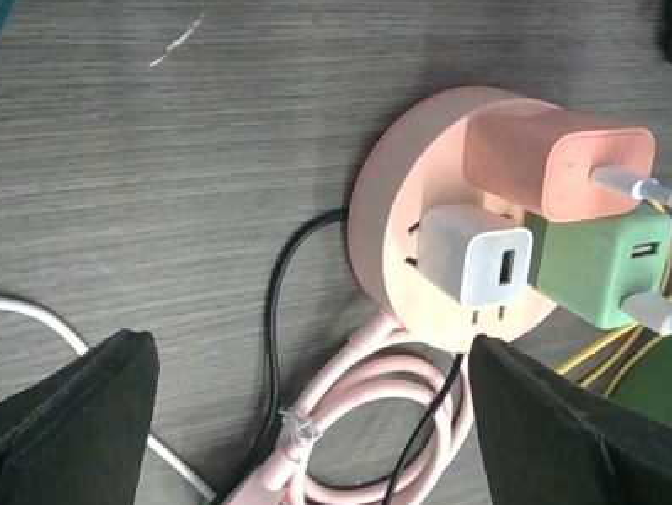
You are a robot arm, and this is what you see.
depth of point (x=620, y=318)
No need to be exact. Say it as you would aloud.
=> nine inches
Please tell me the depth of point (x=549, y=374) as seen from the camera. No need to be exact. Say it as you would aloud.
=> four inches
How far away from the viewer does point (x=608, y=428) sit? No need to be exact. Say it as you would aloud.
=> three inches
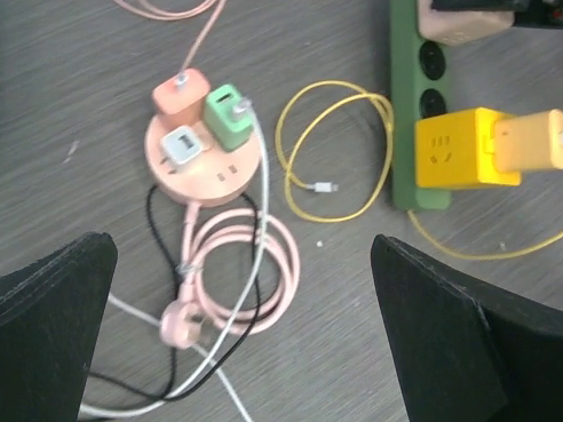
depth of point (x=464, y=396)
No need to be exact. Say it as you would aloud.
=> four inches
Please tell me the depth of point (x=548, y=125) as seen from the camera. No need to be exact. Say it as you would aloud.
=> thirteen inches
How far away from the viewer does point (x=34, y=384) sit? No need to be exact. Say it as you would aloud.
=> four inches
